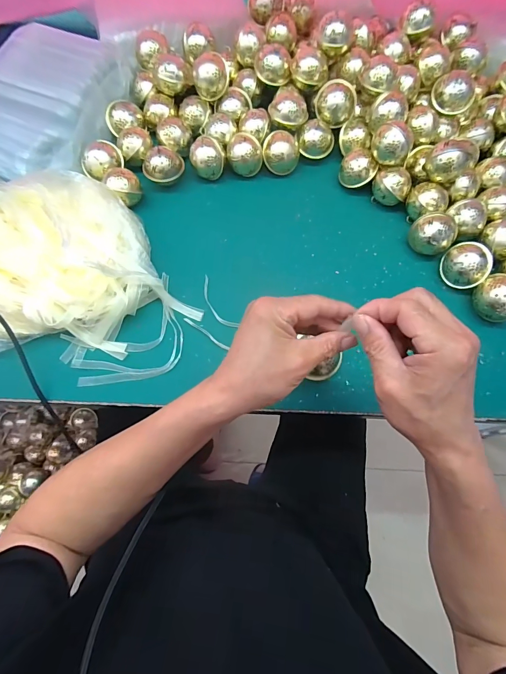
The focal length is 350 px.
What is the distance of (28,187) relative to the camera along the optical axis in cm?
44.1

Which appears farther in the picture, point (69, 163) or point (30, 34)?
point (30, 34)

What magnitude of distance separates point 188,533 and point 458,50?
0.90 meters

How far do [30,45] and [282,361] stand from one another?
2.486 ft

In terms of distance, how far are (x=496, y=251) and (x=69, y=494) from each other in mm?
612

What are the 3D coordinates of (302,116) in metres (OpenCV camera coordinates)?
(0.080, -0.361, 0.579)

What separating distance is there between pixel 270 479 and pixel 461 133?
26.61 inches

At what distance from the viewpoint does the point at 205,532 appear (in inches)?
18.13

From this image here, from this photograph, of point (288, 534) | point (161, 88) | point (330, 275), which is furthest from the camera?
point (161, 88)

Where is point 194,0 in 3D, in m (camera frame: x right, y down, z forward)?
(-0.169, -0.975, 1.026)

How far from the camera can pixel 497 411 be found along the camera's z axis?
0.45m

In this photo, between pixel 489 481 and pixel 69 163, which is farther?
pixel 69 163

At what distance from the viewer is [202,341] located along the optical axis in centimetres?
48.4

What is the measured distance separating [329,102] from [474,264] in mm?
343

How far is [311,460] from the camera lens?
59.1 centimetres

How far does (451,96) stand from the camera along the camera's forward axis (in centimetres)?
57.7

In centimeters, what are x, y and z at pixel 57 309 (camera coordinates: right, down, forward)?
(-25.0, -3.5, 45.4)

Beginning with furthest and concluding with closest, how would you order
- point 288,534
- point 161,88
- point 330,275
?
point 161,88, point 330,275, point 288,534

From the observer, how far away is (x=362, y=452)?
61.7 centimetres

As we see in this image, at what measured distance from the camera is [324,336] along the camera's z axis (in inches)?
12.37

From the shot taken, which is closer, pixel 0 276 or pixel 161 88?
pixel 0 276

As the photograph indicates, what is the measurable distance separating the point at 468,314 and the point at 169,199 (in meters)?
0.48

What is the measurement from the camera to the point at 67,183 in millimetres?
455
